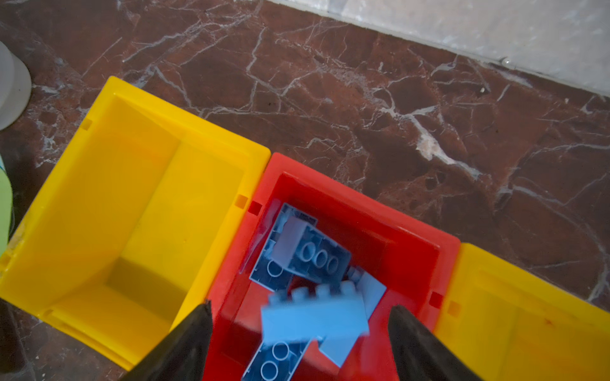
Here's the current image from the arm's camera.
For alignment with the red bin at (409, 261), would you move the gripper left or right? right
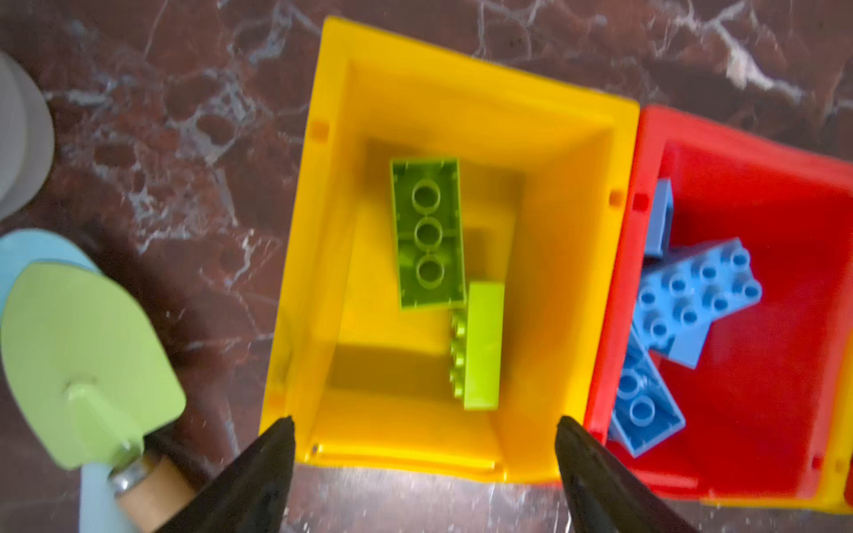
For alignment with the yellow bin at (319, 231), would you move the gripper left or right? left
